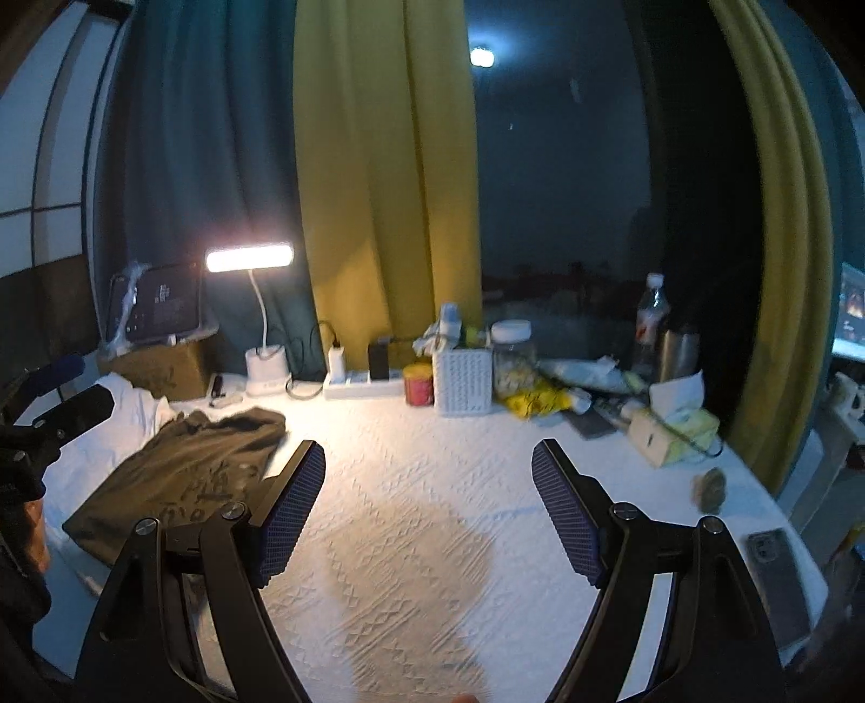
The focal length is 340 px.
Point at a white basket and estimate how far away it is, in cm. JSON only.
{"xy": [464, 381], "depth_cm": 52.7}
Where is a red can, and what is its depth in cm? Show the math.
Pixel: (418, 386)
Endpoints: (417, 364), (419, 406)
Size in the image = √((419 − 417)² + (406 − 364)²) = 42 px
Real size ≈ 7.4 cm
Distance from the camera = focal length × real size / size in the image = 340 × 7.4 / 42 = 59.9 cm
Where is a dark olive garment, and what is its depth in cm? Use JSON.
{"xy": [184, 475], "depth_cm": 34.8}
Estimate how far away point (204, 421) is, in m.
0.475
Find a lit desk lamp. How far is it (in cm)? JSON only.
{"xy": [247, 259], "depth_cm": 47.2}
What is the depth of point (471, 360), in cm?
51.4
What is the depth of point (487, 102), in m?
0.618
